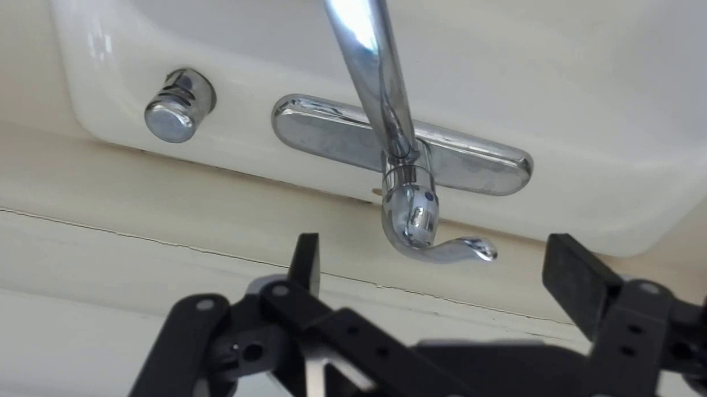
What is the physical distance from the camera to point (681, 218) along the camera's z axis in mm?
462

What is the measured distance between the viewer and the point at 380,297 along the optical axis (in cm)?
43.3

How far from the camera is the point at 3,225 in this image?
383 mm

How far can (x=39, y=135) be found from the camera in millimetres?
429

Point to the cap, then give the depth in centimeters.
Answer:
[180, 108], 34.0 centimeters

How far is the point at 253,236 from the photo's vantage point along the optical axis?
433 mm

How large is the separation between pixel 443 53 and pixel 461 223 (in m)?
0.19

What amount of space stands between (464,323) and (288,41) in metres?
0.33

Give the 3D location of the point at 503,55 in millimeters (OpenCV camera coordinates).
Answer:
(176, -168, 494)

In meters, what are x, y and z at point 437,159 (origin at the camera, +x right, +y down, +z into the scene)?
(0.082, -0.038, 0.407)

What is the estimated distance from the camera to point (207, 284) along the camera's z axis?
1.286 feet

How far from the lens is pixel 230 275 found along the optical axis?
0.40m

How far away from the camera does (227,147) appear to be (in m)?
0.42

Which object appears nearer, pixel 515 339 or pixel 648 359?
pixel 648 359

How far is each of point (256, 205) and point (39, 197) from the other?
0.667 ft

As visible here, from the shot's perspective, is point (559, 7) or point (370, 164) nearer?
point (370, 164)

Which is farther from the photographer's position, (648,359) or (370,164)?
(370,164)

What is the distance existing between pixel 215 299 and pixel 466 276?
39.8 centimetres
